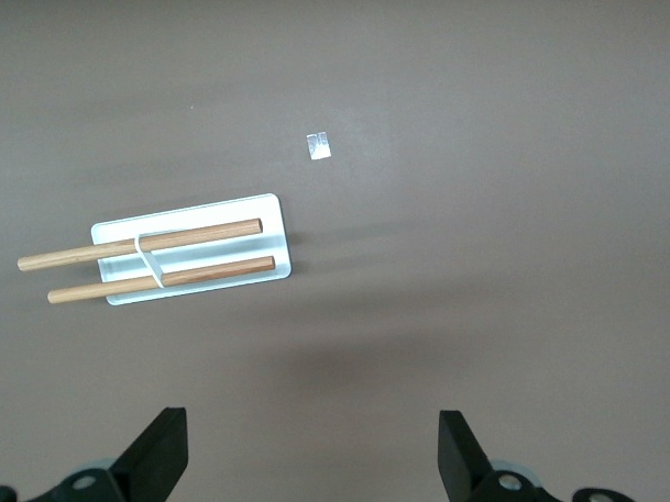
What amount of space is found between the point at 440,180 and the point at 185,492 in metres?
0.54

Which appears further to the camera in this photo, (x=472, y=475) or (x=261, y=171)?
(x=261, y=171)

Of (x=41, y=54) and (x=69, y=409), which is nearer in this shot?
(x=41, y=54)

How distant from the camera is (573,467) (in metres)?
0.55

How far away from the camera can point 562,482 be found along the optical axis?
1.821 feet

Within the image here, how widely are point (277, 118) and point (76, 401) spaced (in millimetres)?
460

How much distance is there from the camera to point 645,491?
0.55m

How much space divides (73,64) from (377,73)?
0.37 metres

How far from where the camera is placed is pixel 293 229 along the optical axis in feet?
1.76

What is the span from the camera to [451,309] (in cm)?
53.8

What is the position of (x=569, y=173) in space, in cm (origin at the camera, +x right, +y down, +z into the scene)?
(28.8, -9.6, 51.8)

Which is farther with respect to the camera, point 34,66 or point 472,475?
point 34,66

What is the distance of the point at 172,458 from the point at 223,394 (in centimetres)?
45.0

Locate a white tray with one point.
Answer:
(196, 249)

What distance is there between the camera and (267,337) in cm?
55.0

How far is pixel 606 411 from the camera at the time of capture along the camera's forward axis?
0.54 m

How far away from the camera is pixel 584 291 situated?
530 mm

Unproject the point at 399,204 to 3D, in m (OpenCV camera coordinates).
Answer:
(0.081, -0.057, 0.529)
